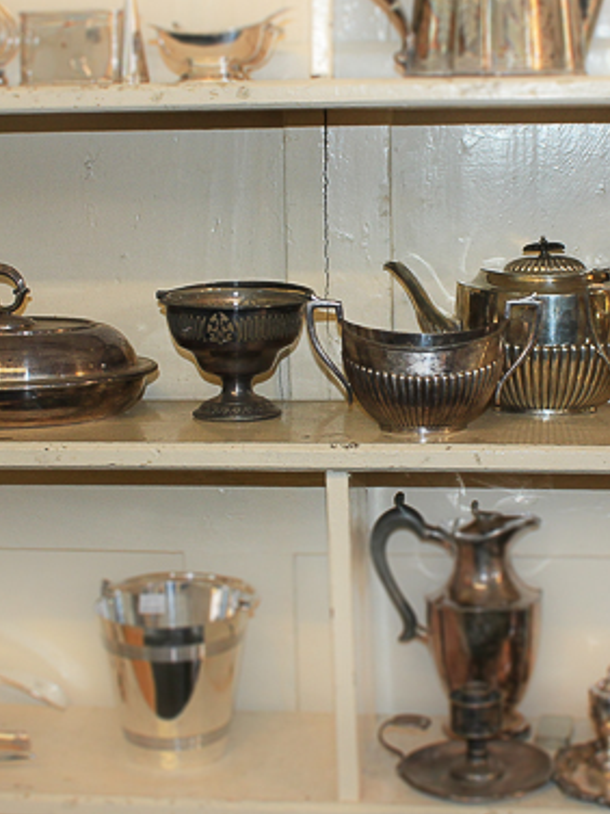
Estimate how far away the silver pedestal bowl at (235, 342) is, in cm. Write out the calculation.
Opposite edges: (156, 296), (314, 296)
Real span ≈ 18.8 cm
Span in the image = 314 - 156 = 158 px
Focal length ≈ 1250 px
Depth = focal length · real span / span in the image = 1250 · 18.8 / 158 = 148.7 cm
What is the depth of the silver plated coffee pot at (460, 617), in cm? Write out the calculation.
Opposite edges: (508, 514), (508, 736)
Real span ≈ 27.8 cm
Span in the image = 736 - 514 = 222 px
Depth = focal length · real span / span in the image = 1250 · 27.8 / 222 = 156.5 cm
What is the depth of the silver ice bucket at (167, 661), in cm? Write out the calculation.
Opposite edges: (176, 572), (176, 751)
Real span ≈ 22.1 cm
Span in the image = 751 - 572 = 179 px
Depth = focal length · real span / span in the image = 1250 · 22.1 / 179 = 154.3 cm
